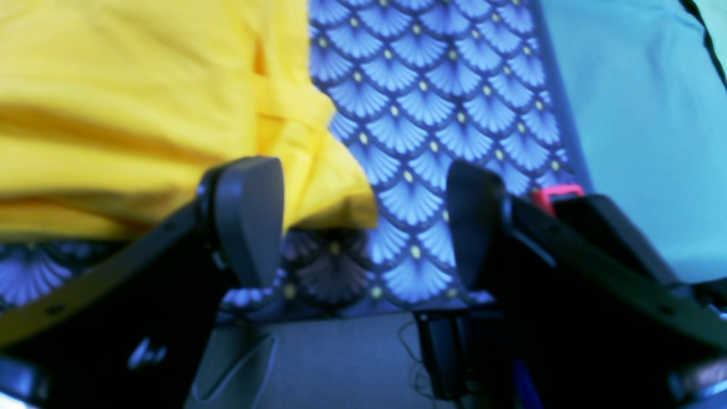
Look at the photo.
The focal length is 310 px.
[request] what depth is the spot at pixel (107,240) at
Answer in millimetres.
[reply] Estimated at 121 millimetres.
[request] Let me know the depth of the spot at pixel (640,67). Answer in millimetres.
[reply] Estimated at 237 millimetres.
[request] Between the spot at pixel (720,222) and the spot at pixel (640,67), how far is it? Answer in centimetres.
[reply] My estimate is 12.5 centimetres.
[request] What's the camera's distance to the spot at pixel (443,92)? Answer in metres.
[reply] Looks like 0.181 metres.
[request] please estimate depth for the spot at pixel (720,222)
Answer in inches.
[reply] Close to 8.2 inches.
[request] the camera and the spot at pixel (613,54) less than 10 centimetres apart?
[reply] no
